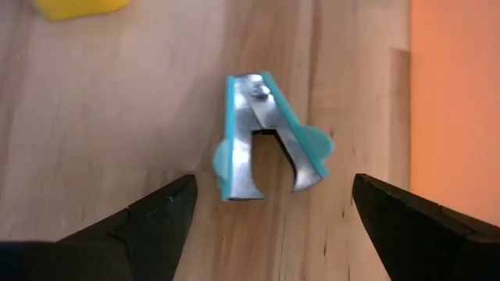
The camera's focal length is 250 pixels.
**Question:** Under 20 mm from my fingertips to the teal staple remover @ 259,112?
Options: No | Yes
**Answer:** No

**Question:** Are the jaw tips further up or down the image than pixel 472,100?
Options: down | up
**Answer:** down

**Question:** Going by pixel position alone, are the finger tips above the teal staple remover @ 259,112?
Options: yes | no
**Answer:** no

